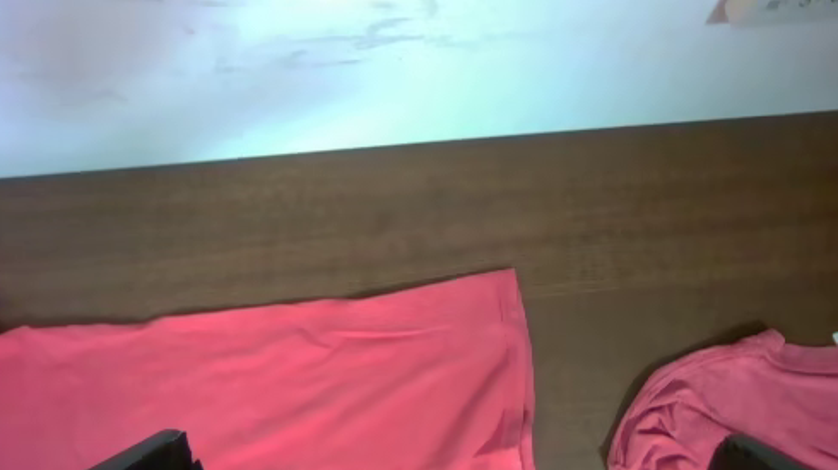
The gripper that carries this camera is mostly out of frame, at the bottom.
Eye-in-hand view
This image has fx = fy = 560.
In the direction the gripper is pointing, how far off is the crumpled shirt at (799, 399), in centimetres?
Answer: 26.3
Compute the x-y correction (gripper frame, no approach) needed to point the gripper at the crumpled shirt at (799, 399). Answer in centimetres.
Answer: 26.0 right, 19.7 down
